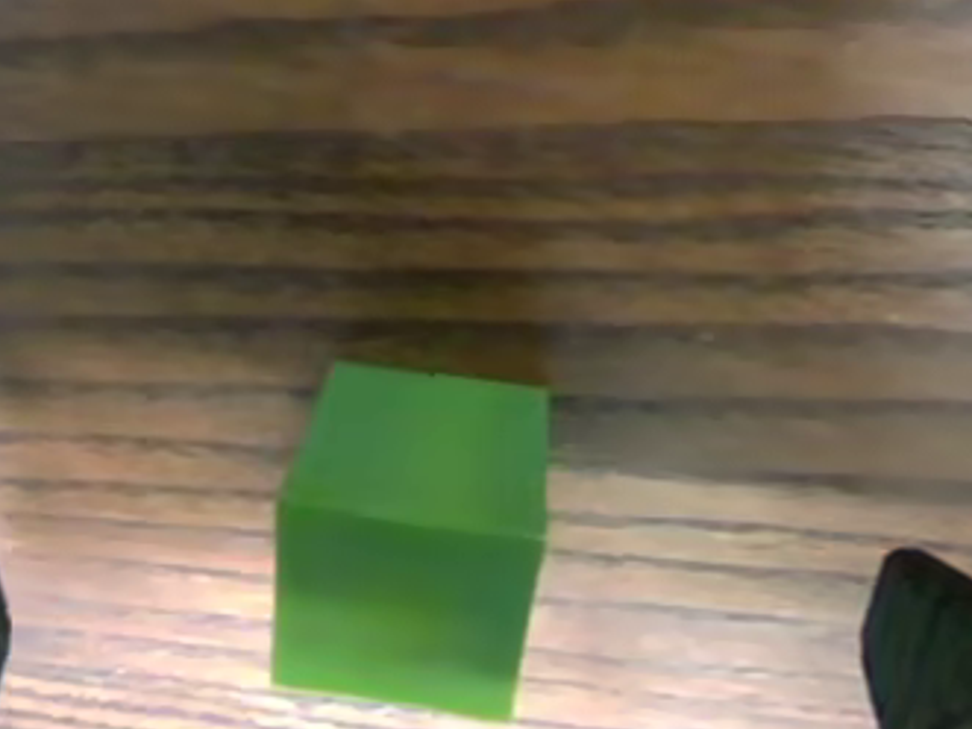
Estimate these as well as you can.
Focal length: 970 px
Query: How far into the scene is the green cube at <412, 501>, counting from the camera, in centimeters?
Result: 9.4 centimeters
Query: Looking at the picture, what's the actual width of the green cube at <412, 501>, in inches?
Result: 1.0 inches
